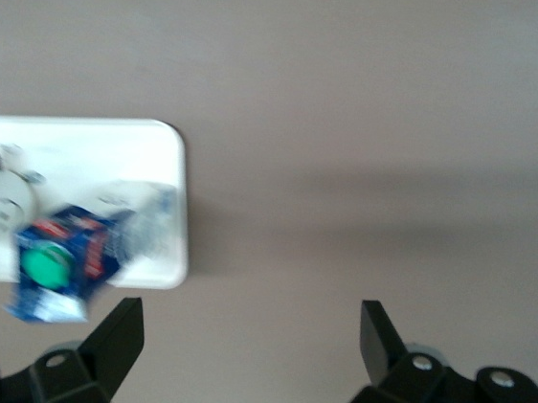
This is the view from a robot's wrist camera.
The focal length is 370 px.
- Where is the white cup left-right relative to the gripper fingers, and how far? Reply in plain English.
- Centering the tool tip on the white cup calls for a sideways translation of 30.9 cm to the left.
- Project the fingertip-to-white cup vector onto the approach axis: how long is it? Reply in plain English.
- Measured along the approach axis, the fingertips are short of the white cup by 26.9 cm.
